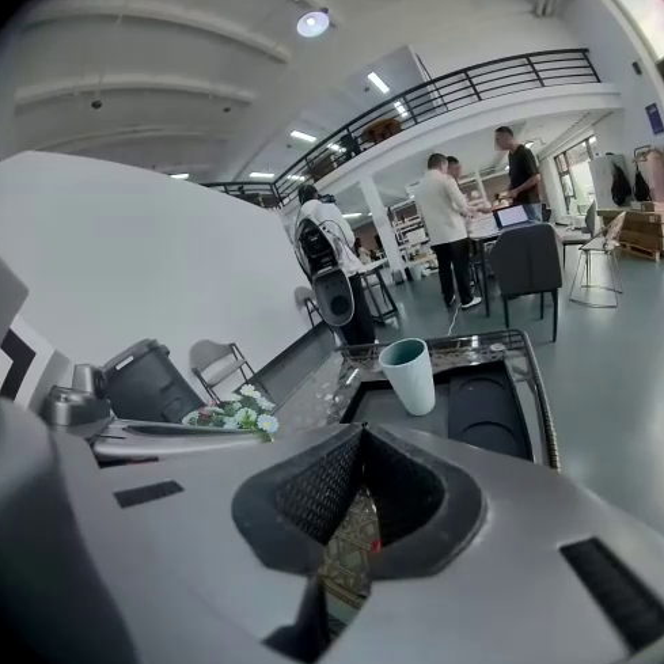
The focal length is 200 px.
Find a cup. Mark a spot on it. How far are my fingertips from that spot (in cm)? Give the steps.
Where the fingertips would meet: at (349, 418), depth ≈ 10.7 cm
Cup: at (409, 375), depth ≈ 29.1 cm
Forward = object depth − fingertip depth = 29.1 − 10.7 = 18.4 cm
Right of the fingertips ≈ 7.6 cm
Down from the fingertips ≈ 2.5 cm
Straight-line distance = √(forward² + right² + down²) = √(18.4² + 7.6² + 2.5²) = 20.1 cm
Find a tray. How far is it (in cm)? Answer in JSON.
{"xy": [486, 410], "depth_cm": 26.2}
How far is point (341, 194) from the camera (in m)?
4.02
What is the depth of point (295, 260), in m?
3.12
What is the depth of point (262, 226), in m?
2.64
